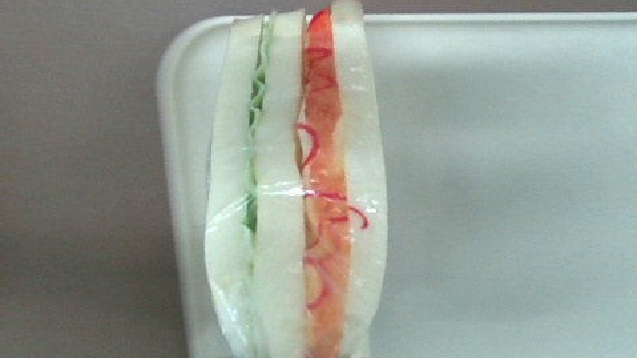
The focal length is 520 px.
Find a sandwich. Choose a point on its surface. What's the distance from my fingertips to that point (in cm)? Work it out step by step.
Where the fingertips would meet: at (299, 336), depth ≈ 16.3 cm
Sandwich: at (295, 232), depth ≈ 12.5 cm
Forward = object depth - fingertip depth = 12.5 - 16.3 = -3.8 cm
Right of the fingertips ≈ 0.2 cm
Down from the fingertips ≈ -3.7 cm
Straight-line distance = √(forward² + right² + down²) = √((-3.8)² + 0.2² + (-3.7)²) = 5.3 cm
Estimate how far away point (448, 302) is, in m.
0.28
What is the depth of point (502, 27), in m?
0.24
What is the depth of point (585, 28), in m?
0.24
